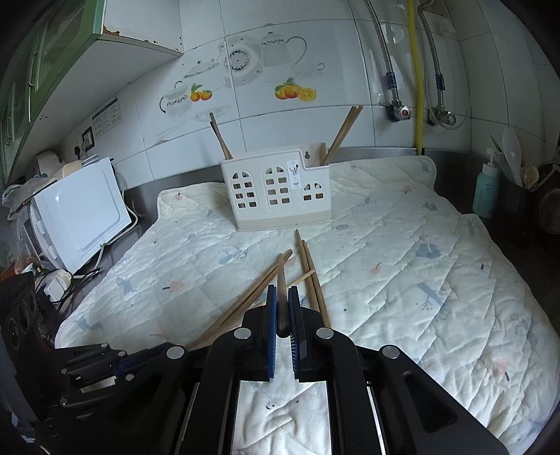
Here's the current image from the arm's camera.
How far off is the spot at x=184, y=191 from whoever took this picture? From the look of it, the spot at x=184, y=191 is 563 mm from the camera.
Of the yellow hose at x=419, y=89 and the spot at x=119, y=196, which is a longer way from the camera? As for the yellow hose at x=419, y=89 and the spot at x=119, y=196, the farther away is the spot at x=119, y=196.
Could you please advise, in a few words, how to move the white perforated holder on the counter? Keep it upright and lift it gently.
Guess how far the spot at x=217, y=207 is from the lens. The distance between the camera and the spot at x=217, y=207 comes out to 557 mm.
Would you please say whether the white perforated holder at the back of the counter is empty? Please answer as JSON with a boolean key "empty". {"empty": false}
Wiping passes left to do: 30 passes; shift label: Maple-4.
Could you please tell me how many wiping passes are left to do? There are 30 passes left to do.
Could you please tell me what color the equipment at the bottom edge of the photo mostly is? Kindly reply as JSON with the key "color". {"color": "black"}
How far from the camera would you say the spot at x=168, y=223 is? In this image, the depth of the spot at x=168, y=223 is roughly 537 mm.
